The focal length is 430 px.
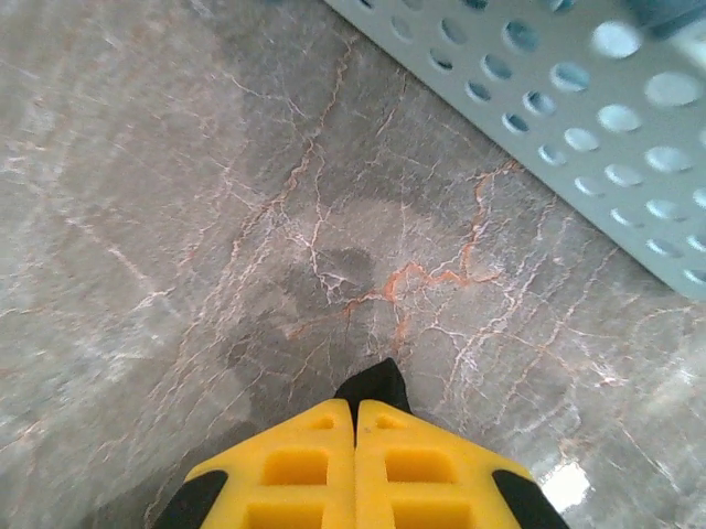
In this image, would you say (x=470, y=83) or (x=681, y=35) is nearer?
(x=681, y=35)

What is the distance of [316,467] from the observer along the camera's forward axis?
0.234 feet

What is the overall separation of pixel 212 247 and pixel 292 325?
3.8 centimetres

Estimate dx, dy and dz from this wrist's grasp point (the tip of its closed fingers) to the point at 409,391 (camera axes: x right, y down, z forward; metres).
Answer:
(0.018, 0.010, 0.054)

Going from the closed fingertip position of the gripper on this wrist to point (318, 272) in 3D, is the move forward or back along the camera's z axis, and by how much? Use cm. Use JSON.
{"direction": "forward", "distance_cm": 5.4}

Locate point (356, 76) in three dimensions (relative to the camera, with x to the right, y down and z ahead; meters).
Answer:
(0.000, -0.065, 0.152)

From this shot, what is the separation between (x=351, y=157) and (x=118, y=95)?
8.3cm

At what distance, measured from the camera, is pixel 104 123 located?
0.478 ft

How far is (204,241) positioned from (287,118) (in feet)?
0.168

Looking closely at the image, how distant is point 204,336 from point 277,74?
0.308ft

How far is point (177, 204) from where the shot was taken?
0.146m

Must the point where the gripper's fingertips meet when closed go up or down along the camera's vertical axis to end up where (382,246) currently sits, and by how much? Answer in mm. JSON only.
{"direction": "up", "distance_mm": 40}

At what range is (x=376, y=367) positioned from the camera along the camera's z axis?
0.146 metres

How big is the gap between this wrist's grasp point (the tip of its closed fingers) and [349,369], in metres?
0.053

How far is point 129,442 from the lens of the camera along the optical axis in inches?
5.54

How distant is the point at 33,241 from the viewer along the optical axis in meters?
0.142

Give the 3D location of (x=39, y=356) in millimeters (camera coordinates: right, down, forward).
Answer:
(-105, 32, 140)

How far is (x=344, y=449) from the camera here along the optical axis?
0.070 metres

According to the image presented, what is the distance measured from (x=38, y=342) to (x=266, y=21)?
0.134 m

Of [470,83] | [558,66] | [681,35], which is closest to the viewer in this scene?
[681,35]

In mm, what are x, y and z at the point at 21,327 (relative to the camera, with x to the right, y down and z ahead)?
(-111, 22, 141)

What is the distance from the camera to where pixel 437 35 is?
11.9cm

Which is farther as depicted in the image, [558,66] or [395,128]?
[395,128]

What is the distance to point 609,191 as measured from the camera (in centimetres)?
12.5

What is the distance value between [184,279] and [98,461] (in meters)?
0.065

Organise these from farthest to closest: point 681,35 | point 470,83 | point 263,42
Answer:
point 263,42, point 470,83, point 681,35
